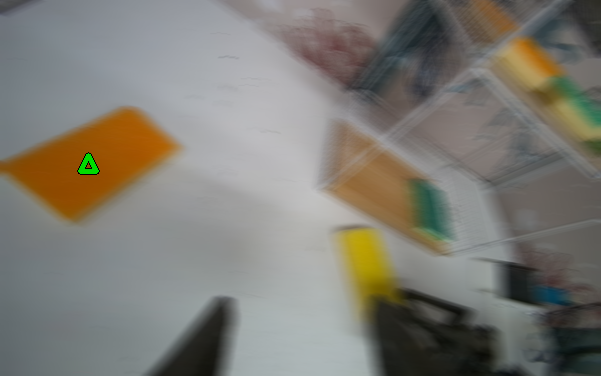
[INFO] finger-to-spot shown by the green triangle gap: 24cm
